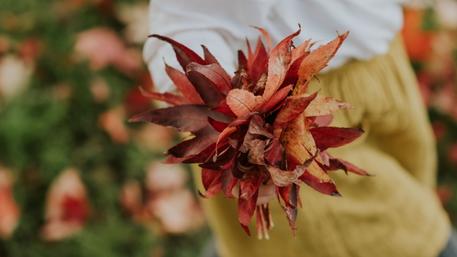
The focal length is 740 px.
What depth does the camera see the red leaf at (x=182, y=117) at? [mm] A rough figure will do. Reply in plain English.

About 488 mm.

What depth would a depth sensor at the camera report for the bouquet of leaves? [mm] A rough figure will do. Reply in plain English.

It's roughly 458 mm from the lens.

Tell me how far it is between the point at (x=261, y=177) and the orange leaf at (x=278, y=65). [mm] A rough figure will do. Reply in plain English.

It's about 77 mm.

dist the bouquet of leaves at (x=256, y=124) to the red leaf at (x=182, y=117)? [mm] A rough figure will do. Reply in plain English.

57 mm or so.

